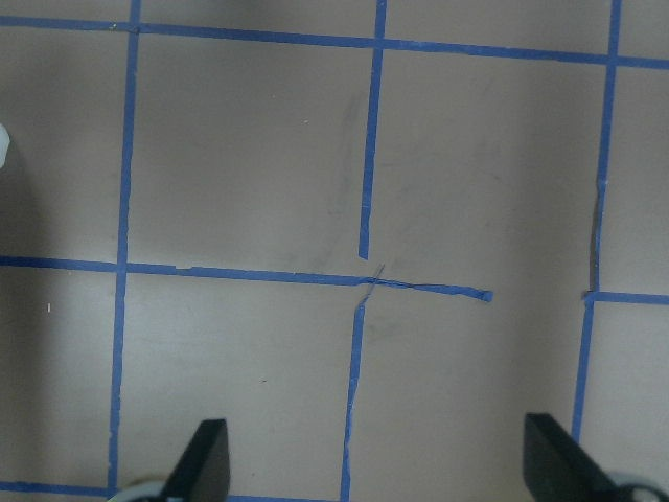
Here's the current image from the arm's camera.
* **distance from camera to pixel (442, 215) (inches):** 19.3
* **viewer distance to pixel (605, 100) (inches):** 19.2
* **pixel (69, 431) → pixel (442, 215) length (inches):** 17.3
